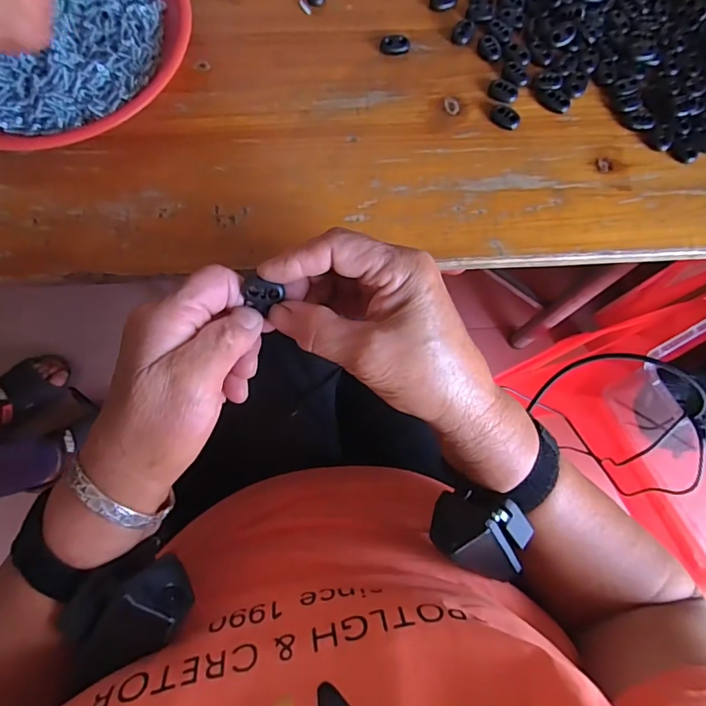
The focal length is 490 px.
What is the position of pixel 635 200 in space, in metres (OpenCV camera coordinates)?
(0.199, -0.108, 0.335)

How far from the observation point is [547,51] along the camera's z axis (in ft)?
1.161

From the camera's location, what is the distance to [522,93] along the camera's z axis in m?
0.352

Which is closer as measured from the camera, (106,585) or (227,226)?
(106,585)

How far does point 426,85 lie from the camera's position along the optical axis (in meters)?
0.354

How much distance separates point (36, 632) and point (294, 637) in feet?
0.401

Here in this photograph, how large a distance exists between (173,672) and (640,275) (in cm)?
97.6

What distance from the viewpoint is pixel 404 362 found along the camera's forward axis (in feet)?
0.762

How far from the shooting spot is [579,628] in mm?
292

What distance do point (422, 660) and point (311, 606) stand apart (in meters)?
0.058

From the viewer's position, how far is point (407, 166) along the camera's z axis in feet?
1.108

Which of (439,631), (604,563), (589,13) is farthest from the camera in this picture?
(589,13)

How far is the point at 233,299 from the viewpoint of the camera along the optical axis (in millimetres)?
254

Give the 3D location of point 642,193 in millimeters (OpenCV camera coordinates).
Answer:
(205, -113, 337)

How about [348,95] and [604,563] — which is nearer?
[604,563]

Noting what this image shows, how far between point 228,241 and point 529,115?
23.7 centimetres

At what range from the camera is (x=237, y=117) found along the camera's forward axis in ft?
1.130

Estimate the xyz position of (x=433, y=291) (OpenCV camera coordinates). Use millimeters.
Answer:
(39, -30, 234)

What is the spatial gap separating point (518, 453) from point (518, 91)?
263mm

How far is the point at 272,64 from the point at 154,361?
26.2cm

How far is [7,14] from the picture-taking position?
0.814ft

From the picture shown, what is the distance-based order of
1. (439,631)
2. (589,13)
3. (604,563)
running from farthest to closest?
(589,13), (604,563), (439,631)

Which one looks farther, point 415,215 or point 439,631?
point 415,215
